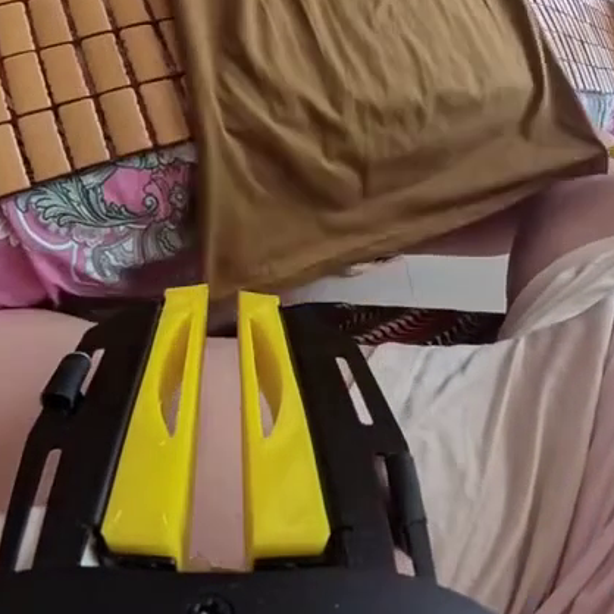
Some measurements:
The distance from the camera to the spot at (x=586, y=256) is 37 centimetres.
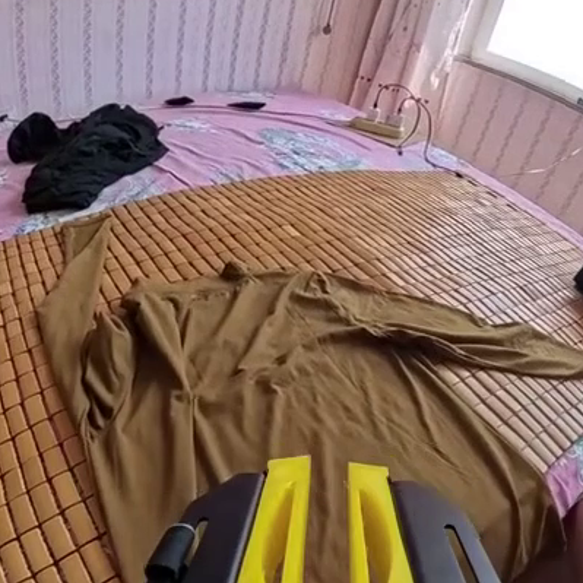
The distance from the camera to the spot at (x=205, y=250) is 73 centimetres.
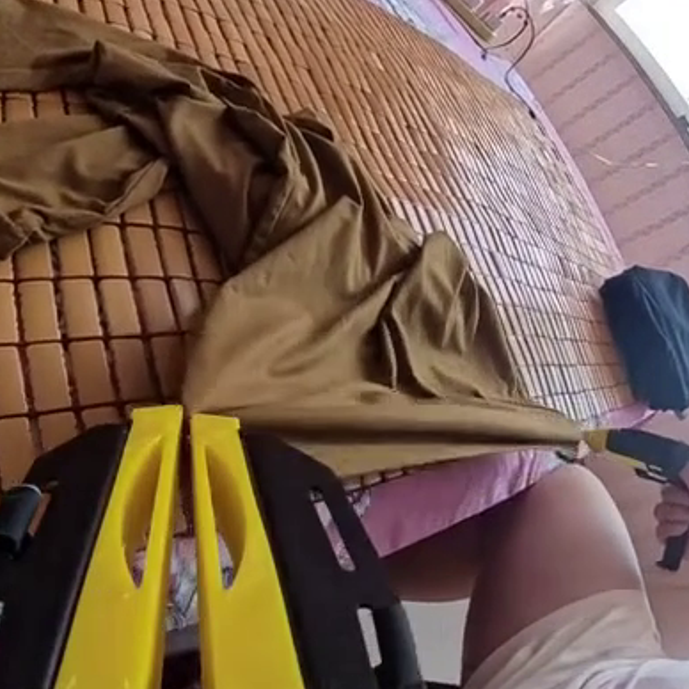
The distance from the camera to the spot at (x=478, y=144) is 91 centimetres.
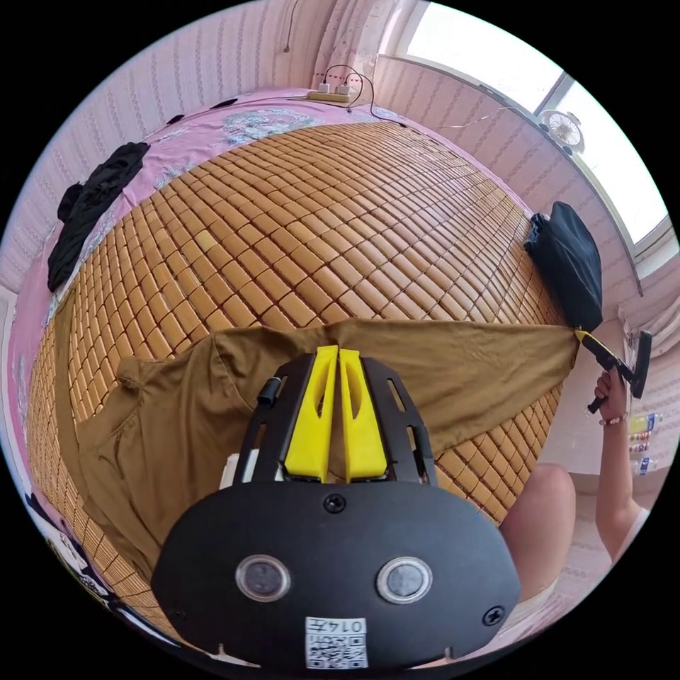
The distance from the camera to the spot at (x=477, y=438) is 20 centimetres.
